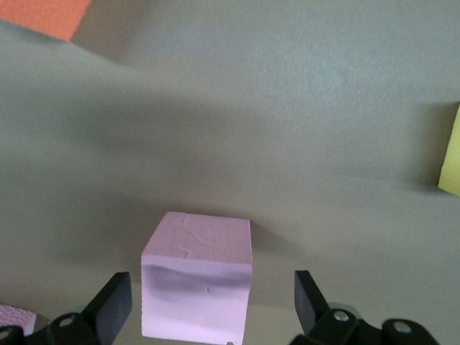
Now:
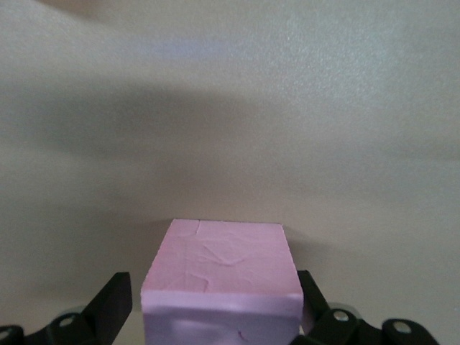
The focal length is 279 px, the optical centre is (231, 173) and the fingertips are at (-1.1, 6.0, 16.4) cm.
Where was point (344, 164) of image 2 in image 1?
[300, 177]
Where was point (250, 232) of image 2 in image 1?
[225, 224]
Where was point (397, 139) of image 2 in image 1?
[339, 161]
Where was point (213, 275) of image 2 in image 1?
[192, 249]
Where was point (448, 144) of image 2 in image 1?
[377, 167]
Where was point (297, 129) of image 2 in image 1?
[266, 147]
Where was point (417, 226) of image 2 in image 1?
[354, 229]
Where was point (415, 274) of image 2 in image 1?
[353, 267]
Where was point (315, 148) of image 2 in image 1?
[278, 163]
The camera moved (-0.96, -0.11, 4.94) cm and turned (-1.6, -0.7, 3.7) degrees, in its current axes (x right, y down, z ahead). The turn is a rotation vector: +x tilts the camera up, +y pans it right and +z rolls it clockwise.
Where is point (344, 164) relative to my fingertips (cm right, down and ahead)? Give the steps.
In image 1: (300, 177)
Lens distortion: small
With the camera's turn undone = (300, 177) rotated by (1.6, 0.7, -3.7) degrees = (304, 165)
Parallax in x = 304 − 344 = -40 px
Pixels from centre = 304 − 231 = 73 px
Depth = (focal length × move right − pixels from centre × move ahead) ÷ parallax = (279 × (-0.96) − 73 × 4.94) ÷ (-40) = (-267.84 − 360.62) ÷ (-40) = -628.46 ÷ (-40) = 15.7 cm
Right of the camera = (x − centre x) × depth ÷ focal length = (344 − 231) × 15.7 ÷ 279 = 6.4 cm
Down from the camera = (y − centre y) × depth ÷ focal length = (164 − 173) × 15.7 ÷ 279 = -0.5 cm
From the fingertips = (right, down, depth) − fingertips = (6.4, -0.5, 15.7) − (-1.1, 6.0, 16.4) = (7.5, -6.5, -0.7) cm
Between the fingers? no
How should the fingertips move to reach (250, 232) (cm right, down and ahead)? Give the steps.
In image 1: (225, 224)
Lens distortion: small
With the camera's turn undone = (225, 224) rotated by (1.6, 0.7, -3.7) degrees = (231, 216)
Parallax in x = 231 − 250 = -19 px
Pixels from centre = 231 − 231 = 0 px
Depth = (focal length × move right − pixels from centre × move ahead) ÷ parallax = (279 × (-0.96) − 0 × 4.94) ÷ (-19) = (-267.84 − 0) ÷ (-19) = -267.84 ÷ (-19) = 14.1 cm
Right of the camera = (x − centre x) × depth ÷ focal length = (250 − 231) × 14.1 ÷ 279 = 1.0 cm
Down from the camera = (y − centre y) × depth ÷ focal length = (232 − 173) × 14.1 ÷ 279 = 3.0 cm
From the fingertips = (right, down, depth) − fingertips = (1.0, 3.0, 14.1) − (-1.1, 6.0, 16.4) = (2.1, -3.0, -2.3) cm
Between the fingers? no
